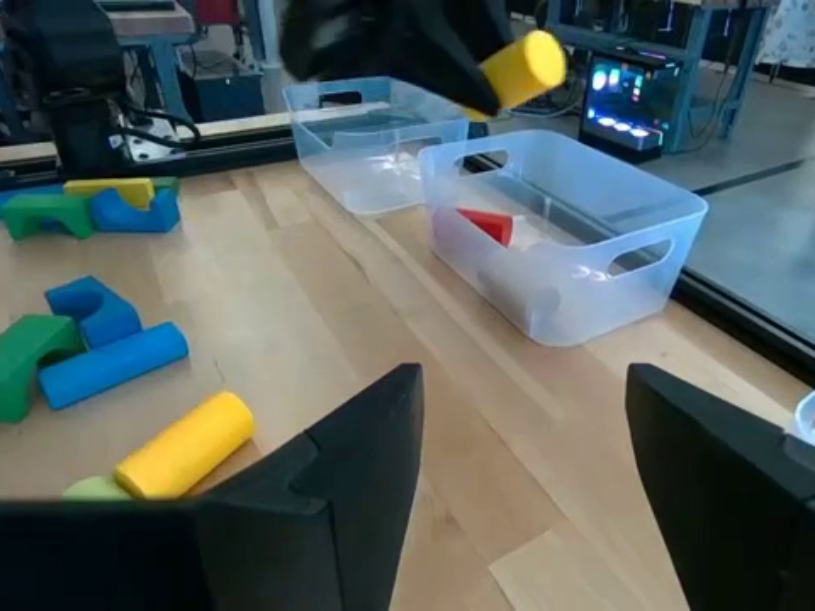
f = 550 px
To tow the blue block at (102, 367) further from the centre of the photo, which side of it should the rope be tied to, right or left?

Left.

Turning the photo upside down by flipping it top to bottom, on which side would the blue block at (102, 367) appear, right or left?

Left.

